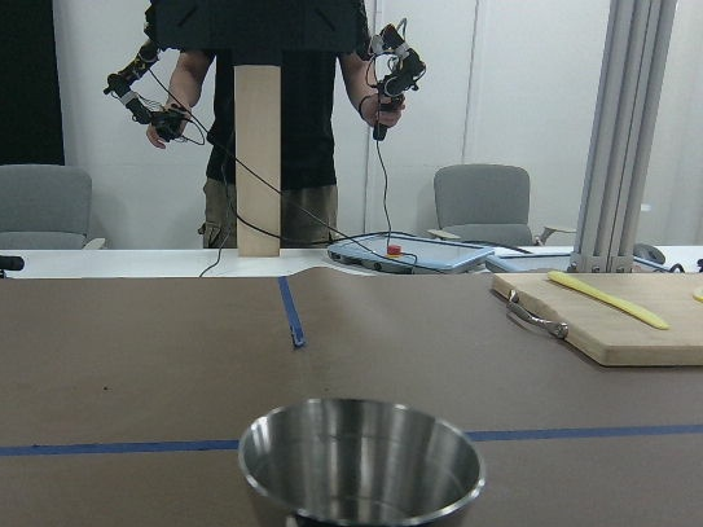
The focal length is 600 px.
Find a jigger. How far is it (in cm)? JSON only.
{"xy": [361, 486], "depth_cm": 14.3}
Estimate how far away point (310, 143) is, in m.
1.610
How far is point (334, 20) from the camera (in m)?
1.205
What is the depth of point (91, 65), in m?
2.351
